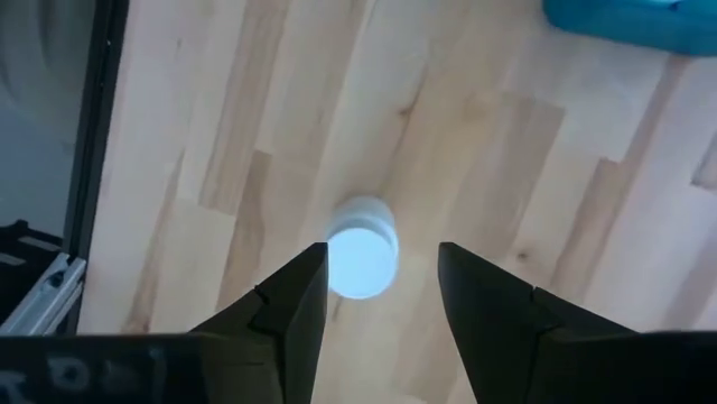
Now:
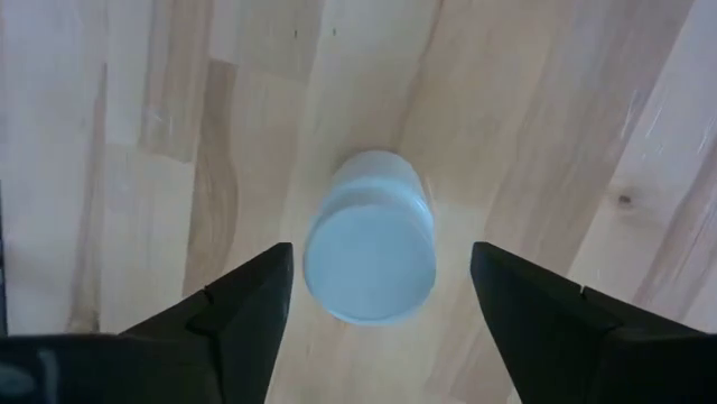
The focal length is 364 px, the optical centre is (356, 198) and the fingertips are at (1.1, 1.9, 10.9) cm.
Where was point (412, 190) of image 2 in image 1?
[390, 226]
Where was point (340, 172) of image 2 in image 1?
[340, 209]
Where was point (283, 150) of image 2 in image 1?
[298, 209]
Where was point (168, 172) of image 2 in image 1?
[217, 220]
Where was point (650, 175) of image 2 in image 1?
[538, 241]
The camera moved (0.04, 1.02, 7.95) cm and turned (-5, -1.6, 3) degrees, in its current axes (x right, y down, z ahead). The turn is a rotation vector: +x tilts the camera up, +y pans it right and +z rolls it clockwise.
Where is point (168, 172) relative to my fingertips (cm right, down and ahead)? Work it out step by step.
Same point in image 1: (217, 220)
Lens distortion: small
Corrected for the turn = (217, 220) rotated by (5, 1.6, -3) degrees = (229, 195)
Shift in x = 229 − 168 = 61 px
Pixels from centre = 229 − 356 = -127 px
Depth = (focal length × move right − pixels from centre × move ahead) ÷ shift = (364 × 0.04 − (-127) × 7.95) ÷ 61 = (14.56 − (-1009.65)) ÷ 61 = 1024.21 ÷ 61 = 16.8 cm
Right of the camera = (x − centre x) × depth ÷ focal length = (168 − 356) × 16.8 ÷ 364 = -8.7 cm
Down from the camera = (y − centre y) × depth ÷ focal length = (172 − 198) × 16.8 ÷ 364 = -1.2 cm
Offset = (right, down, depth) − fingertips = (-8.7, -1.2, 16.8) − (1.1, 1.9, 10.9) = (-9.8, -3.1, 5.9) cm
Is that point where the fingertips would close? no
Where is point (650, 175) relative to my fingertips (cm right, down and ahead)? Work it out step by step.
Same point in image 1: (538, 241)
Lens distortion: small
Corrected for the turn = (538, 241) rotated by (5, 1.6, -3) degrees = (551, 200)
Shift in x = 551 − 650 = -99 px
Pixels from centre = 551 − 356 = 195 px
Depth = (focal length × move right − pixels from centre × move ahead) ÷ shift = (364 × 0.04 − 195 × 7.95) ÷ (-99) = (14.56 − 1550.25) ÷ (-99) = -1535.69 ÷ (-99) = 15.5 cm
Right of the camera ≈ 12.7 cm
Down from the camera ≈ -1.0 cm
Offset = (right, down, depth) − fingertips = (12.7, -1.0, 15.5) − (1.1, 1.9, 10.9) = (11.6, -2.9, 4.6) cm
Is that point where the fingertips would close? no
